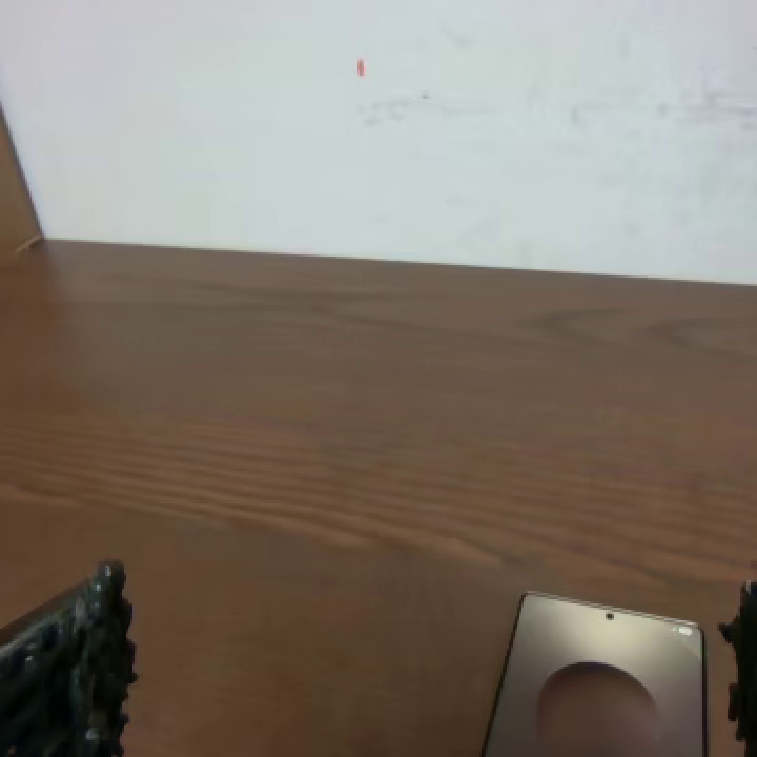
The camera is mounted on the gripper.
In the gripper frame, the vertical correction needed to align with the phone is 14.9cm down.
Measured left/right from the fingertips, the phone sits 5.8cm right.
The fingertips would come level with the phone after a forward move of 11.1cm.
